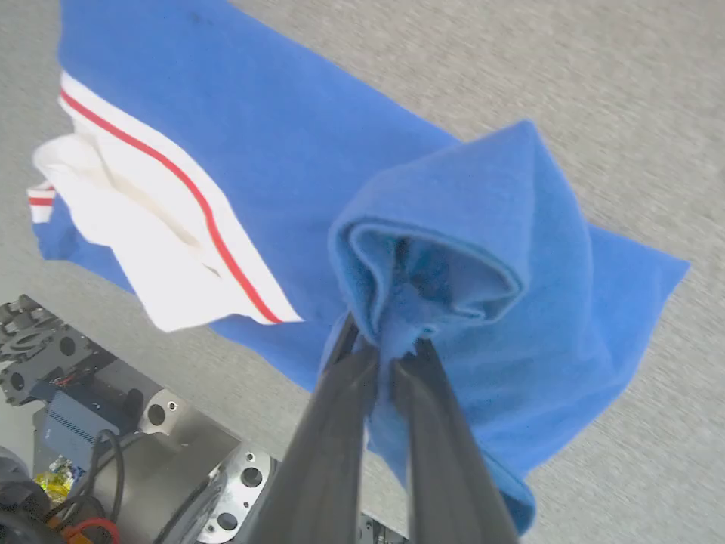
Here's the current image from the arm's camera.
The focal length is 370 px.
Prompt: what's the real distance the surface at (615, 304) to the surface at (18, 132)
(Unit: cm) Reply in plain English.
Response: Straight-line distance, the surface at (615, 304) to the surface at (18, 132): 33.6 cm.

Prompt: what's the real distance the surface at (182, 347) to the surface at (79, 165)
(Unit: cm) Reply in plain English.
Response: Straight-line distance, the surface at (182, 347) to the surface at (79, 165): 10.9 cm.

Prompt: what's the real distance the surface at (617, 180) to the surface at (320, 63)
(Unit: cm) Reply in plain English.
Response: Straight-line distance, the surface at (617, 180) to the surface at (320, 63): 13.8 cm.

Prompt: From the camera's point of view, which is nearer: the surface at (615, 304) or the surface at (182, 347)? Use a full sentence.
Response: In this photo, of the surface at (615, 304) and the surface at (182, 347), the one closer to the camera is the surface at (615, 304).

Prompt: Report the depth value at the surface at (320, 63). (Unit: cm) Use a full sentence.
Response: The estimated depth of the surface at (320, 63) from the camera is 16.3 cm.

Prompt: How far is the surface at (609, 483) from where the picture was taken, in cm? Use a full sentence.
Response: From the look of it, the surface at (609, 483) is 17.1 cm from the camera.

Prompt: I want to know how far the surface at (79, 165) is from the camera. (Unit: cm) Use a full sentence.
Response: The distance from the camera to the surface at (79, 165) is 18.0 cm.

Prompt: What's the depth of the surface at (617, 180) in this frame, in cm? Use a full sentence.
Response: The estimated depth of the surface at (617, 180) from the camera is 15.6 cm.

